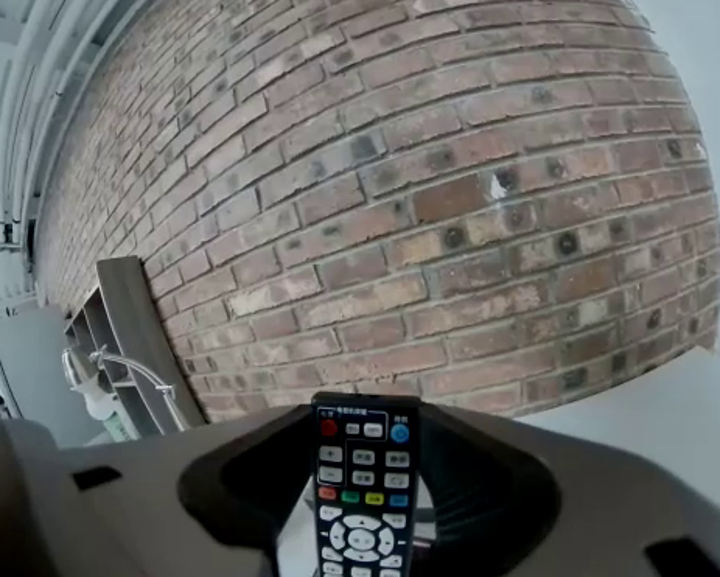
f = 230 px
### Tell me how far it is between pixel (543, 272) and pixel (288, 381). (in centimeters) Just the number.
51.8

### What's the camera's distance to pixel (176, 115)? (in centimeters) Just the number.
42.5

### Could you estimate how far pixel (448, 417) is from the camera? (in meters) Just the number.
0.082

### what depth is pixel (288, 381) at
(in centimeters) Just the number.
47.3

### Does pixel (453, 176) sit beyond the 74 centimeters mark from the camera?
no

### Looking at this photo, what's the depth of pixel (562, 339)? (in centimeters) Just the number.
31.2

